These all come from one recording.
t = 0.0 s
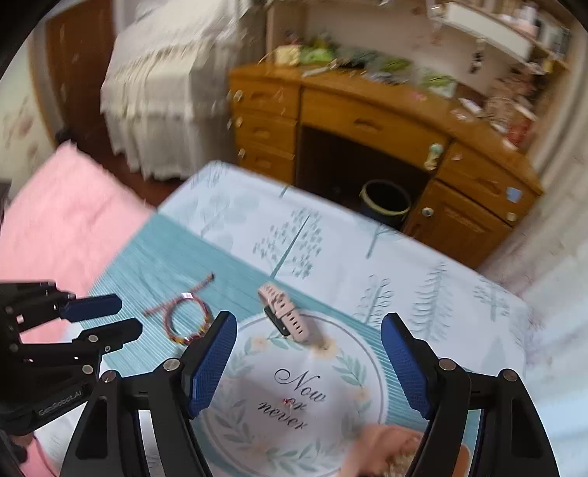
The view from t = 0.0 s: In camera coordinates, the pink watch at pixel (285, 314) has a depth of 22.2 centimeters.
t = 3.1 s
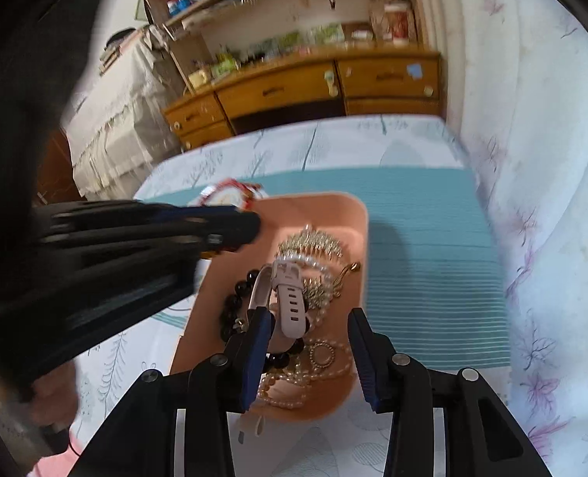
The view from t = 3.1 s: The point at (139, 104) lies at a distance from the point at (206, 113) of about 44.5 centimeters.
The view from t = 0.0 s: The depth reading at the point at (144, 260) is 31.3 centimeters.
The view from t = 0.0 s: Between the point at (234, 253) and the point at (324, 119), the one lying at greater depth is the point at (324, 119).
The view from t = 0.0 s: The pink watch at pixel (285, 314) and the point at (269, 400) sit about 10.0 centimeters from each other.
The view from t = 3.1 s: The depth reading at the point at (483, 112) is 33.1 centimeters.
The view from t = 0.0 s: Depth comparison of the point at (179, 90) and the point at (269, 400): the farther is the point at (179, 90).
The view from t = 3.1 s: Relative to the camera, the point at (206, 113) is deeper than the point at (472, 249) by 73.0 centimeters.
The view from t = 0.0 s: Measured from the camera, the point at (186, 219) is 36.1 centimeters away.
